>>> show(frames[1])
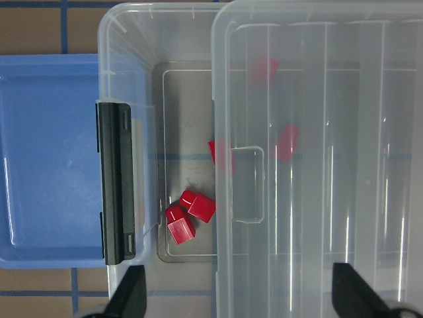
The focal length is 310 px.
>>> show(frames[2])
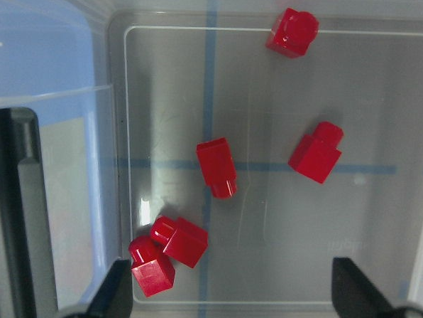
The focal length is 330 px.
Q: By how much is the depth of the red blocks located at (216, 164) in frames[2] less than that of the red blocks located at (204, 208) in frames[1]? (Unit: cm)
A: 15.6 cm
